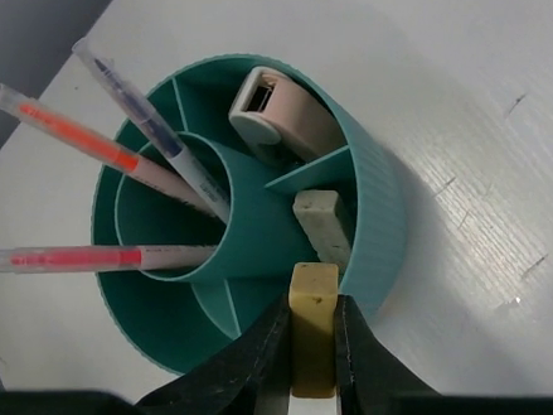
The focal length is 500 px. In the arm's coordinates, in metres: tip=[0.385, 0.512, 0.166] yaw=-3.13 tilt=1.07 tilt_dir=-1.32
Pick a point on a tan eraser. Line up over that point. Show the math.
Tan eraser: pixel (315, 280)
Going straight down, the gripper lands at: (425, 311)
Offset right in the picture ≈ 0.007 m (measured in the arm's xy plane; from this camera angle, the point appears left of the landing spot)
Offset up in the picture ≈ 0.006 m
Picture right, in the arm's axes = (cos(yaw), sin(yaw)) = (cos(-3.13), sin(-3.13)) = (-1.000, -0.012)
Picture up, in the arm's axes = (-sin(yaw), cos(yaw)) = (0.012, -1.000)
Move = offset right · picture right + offset up · picture up = 0.007 · (-1.000, -0.012) + 0.006 · (0.012, -1.000) = (-0.007, -0.006) m
New position = tip + move = (0.385, 0.512) + (-0.007, -0.006) = (0.378, 0.506) m
Length of the move = √((-0.007)² + (-0.006)²) = 0.009 m
Lined up already (within 0.02 m)? 0.009 < 0.02, so yes
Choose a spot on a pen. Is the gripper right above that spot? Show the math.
Pen: pixel (8, 100)
Going straight down, the gripper lands at: (425, 311)
Offset right in the picture ≈ -0.099 m
Offset up in the picture ≈ 0.069 m
Picture right, in the arm's axes = (cos(yaw), sin(yaw)) = (cos(-3.13), sin(-3.13)) = (-1.000, -0.012)
Picture up, in the arm's axes = (-sin(yaw), cos(yaw)) = (0.012, -1.000)
Move = offset right · picture right + offset up · picture up = -0.099 · (-1.000, -0.012) + 0.069 · (0.012, -1.000) = (0.100, -0.068) m
New position = tip + move = (0.385, 0.512) + (0.100, -0.068) = (0.485, 0.444) m
Length of the move = √(0.100² + (-0.068)²) = 0.121 m
Lined up (within 0.02 m)? 0.121 ≥ 0.02, so no
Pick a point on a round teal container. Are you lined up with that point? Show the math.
Round teal container: pixel (180, 315)
Going straight down, the gripper lands at: (425, 311)
Offset right in the picture ≈ -0.125 m
Offset up in the picture ≈ -0.003 m
Picture right, in the arm's axes = (cos(yaw), sin(yaw)) = (cos(-3.13), sin(-3.13)) = (-1.000, -0.012)
Picture up, in the arm's axes = (-sin(yaw), cos(yaw)) = (0.012, -1.000)
Move = offset right · picture right + offset up · picture up = -0.125 · (-1.000, -0.012) + (-0.003) · (0.012, -1.000) = (0.125, 0.005) m
New position = tip + move = (0.385, 0.512) + (0.125, 0.005) = (0.510, 0.517) m
Length of the move = √(0.125² + 0.005²) = 0.125 m
Lined up (within 0.02 m)? 0.125 ≥ 0.02, so no
